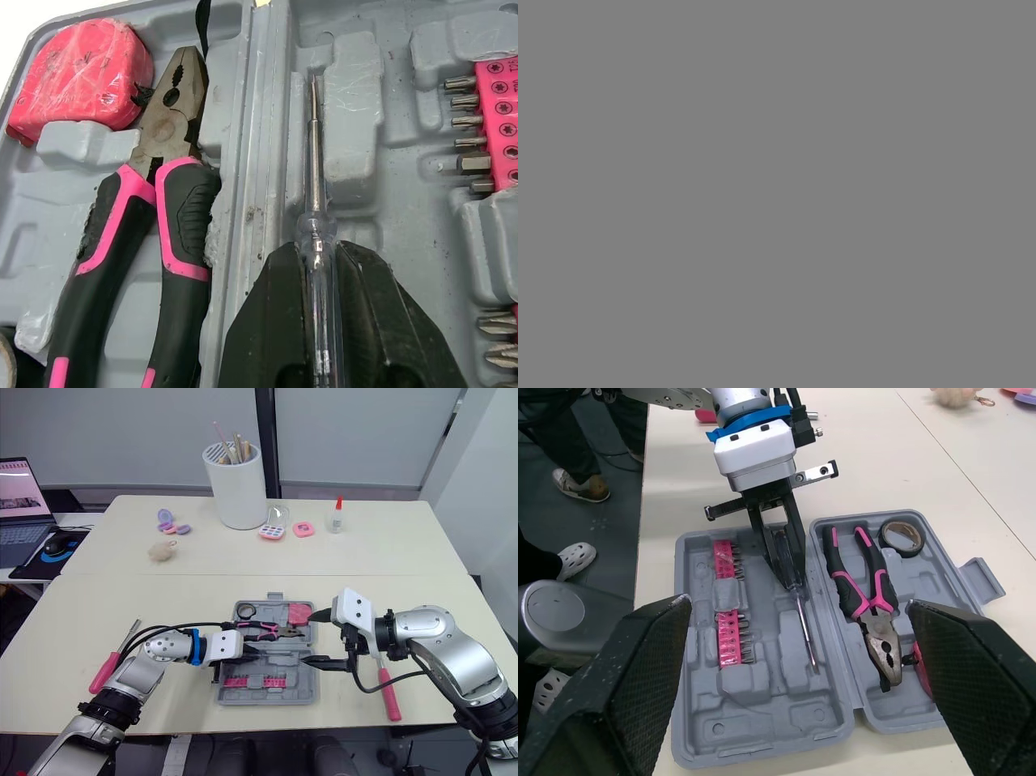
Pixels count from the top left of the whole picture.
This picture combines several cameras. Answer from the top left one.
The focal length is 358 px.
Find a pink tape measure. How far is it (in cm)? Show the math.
Position in the image: (73, 67)
Opposite edges: (20, 90), (153, 65)
Apparent span = √((153 - 20)² + (90 - 65)²) = 135 px
Actual span ≈ 6.2 cm
Distance = focal length × actual span / apparent span = 358 × 6.2 / 135 = 16.4 cm
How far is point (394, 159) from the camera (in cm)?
11.7
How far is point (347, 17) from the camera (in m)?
0.149
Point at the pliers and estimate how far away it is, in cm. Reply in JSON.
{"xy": [170, 234], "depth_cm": 11.2}
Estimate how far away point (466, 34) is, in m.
0.119
